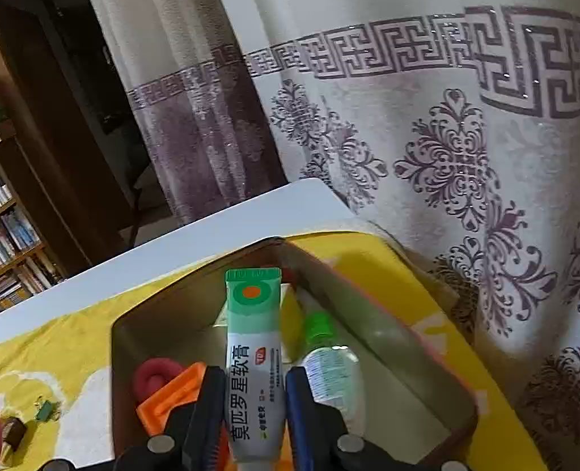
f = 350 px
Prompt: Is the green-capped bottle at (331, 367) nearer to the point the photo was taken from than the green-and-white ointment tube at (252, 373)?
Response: No.

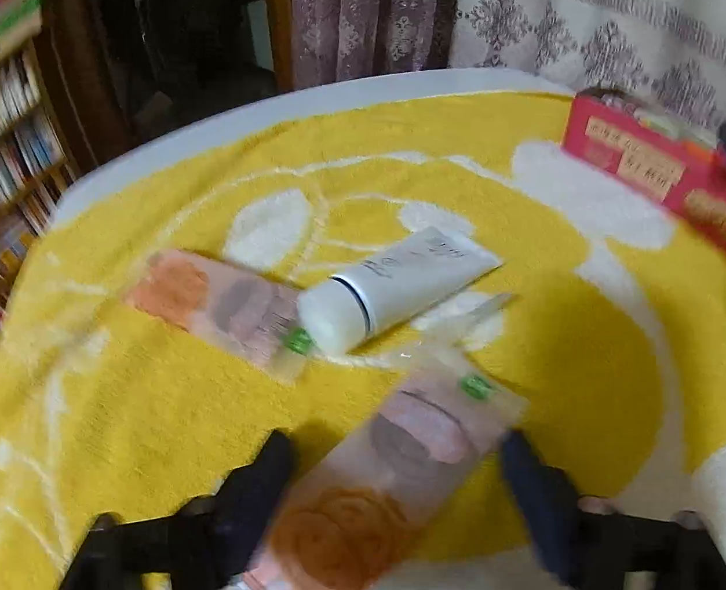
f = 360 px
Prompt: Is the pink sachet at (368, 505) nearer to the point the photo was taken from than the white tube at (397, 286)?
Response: Yes.

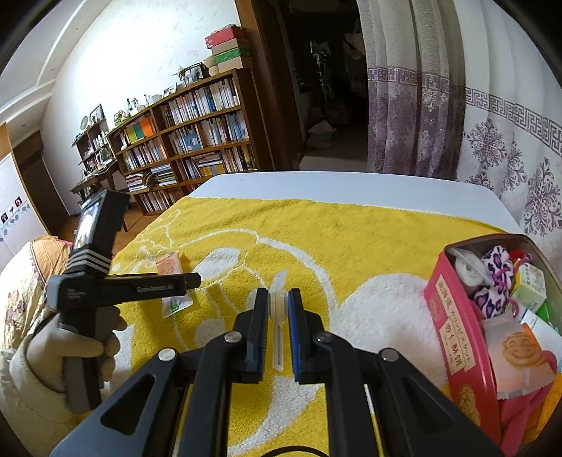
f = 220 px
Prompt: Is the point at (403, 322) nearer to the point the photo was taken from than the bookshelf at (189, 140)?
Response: Yes.

